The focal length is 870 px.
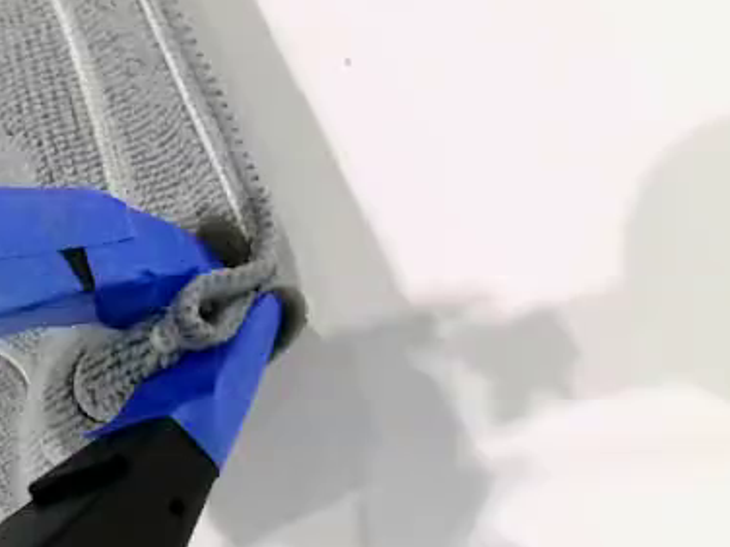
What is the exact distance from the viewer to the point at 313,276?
166 millimetres

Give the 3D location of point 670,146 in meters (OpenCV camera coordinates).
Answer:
(0.048, -0.020, 0.141)

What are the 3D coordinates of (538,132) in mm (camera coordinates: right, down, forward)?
(29, -23, 146)

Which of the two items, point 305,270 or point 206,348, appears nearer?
point 206,348

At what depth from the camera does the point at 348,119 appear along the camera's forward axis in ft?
0.50

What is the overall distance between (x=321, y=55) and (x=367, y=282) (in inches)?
1.68

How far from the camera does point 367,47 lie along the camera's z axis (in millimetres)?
148

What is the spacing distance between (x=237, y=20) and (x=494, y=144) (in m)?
0.05

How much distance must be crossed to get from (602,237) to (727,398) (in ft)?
0.11

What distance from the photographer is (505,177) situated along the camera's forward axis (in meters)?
0.15

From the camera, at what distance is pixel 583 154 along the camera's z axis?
0.475 feet

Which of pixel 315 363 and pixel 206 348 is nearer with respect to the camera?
pixel 206 348

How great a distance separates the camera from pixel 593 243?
0.15 metres

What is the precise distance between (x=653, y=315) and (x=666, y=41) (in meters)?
0.05

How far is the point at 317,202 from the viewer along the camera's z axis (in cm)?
16.1

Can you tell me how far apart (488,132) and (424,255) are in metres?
0.03

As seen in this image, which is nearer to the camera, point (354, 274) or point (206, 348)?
point (206, 348)

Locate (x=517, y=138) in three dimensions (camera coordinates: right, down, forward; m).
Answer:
(0.026, -0.023, 0.147)

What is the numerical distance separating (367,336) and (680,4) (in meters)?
0.08

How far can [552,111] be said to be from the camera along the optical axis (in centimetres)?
14.4

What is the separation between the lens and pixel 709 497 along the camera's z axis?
0.16 meters
